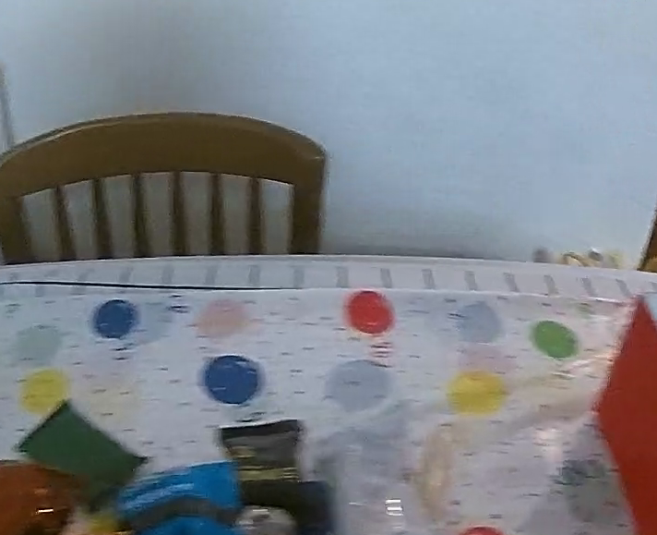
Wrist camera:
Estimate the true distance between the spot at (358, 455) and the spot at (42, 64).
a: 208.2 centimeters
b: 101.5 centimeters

b

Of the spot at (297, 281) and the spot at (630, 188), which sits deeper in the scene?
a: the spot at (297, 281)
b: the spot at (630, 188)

b

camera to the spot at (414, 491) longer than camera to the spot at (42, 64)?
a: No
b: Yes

a

